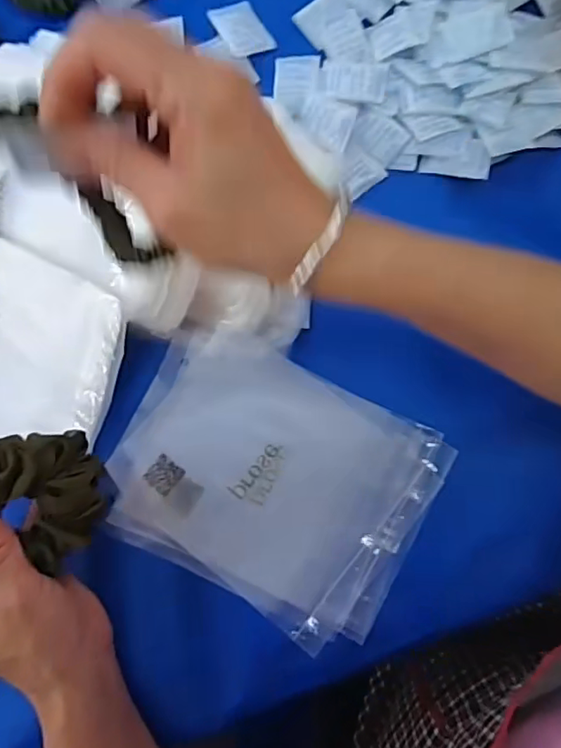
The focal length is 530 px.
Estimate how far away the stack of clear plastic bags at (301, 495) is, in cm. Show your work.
Edge pixels: (132, 417), (404, 557)
Actual size ≈ 20.2 cm
Size in pixels = √((404 - 132)² + (557 - 417)²) = 306 px
Depth = focal length × actual size / size in pixels = 530 × 20.2 / 306 = 35.0 cm
